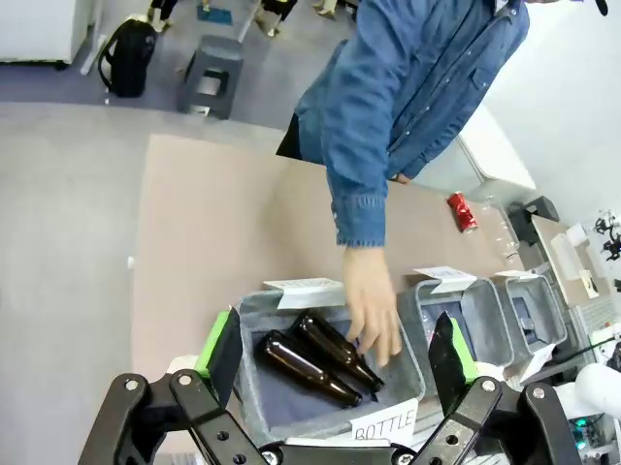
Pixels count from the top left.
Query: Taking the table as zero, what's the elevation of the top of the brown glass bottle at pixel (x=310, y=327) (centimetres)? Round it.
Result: 6 centimetres
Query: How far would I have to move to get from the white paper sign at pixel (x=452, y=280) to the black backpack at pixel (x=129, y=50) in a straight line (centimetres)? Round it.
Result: 193 centimetres
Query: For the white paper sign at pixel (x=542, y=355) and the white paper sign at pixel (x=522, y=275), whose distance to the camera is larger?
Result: the white paper sign at pixel (x=522, y=275)
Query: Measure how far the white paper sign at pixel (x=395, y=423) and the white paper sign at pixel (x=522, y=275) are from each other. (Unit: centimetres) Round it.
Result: 66 centimetres
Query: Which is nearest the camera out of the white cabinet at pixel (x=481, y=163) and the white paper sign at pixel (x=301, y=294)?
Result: the white paper sign
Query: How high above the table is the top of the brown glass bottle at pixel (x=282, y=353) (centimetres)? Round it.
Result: 5 centimetres
